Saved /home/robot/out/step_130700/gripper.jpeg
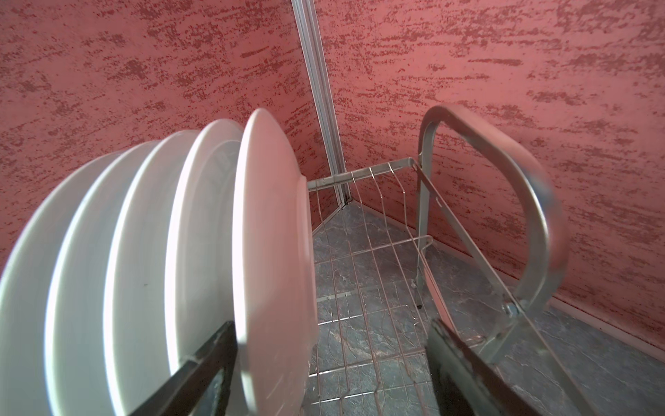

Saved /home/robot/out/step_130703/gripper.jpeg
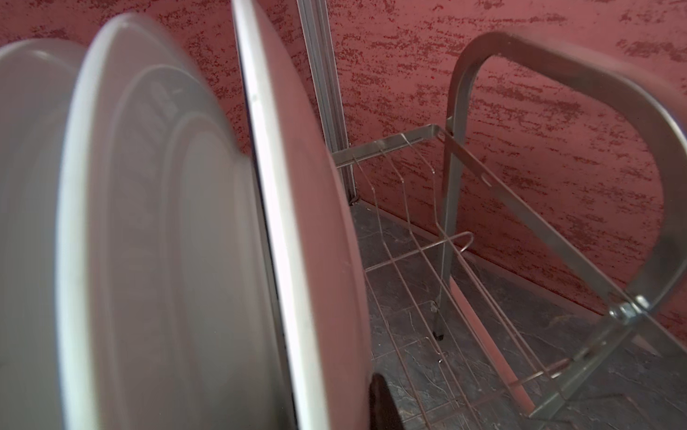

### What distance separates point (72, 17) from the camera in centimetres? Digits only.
32.2

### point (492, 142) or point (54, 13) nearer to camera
point (54, 13)

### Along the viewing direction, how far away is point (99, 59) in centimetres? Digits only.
6.2

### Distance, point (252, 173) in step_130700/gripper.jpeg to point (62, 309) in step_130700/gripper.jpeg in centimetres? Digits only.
8.0

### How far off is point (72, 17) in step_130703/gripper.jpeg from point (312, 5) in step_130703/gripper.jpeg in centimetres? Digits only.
30.8

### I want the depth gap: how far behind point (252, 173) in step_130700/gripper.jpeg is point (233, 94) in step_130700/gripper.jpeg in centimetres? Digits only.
35.7

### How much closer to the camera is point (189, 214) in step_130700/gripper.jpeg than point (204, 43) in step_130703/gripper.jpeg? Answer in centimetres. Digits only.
33.1

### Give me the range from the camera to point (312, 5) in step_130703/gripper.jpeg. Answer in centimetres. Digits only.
49.5

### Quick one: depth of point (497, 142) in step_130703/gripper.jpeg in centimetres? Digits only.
43.3

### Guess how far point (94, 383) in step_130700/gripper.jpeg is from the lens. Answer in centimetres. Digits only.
8.3

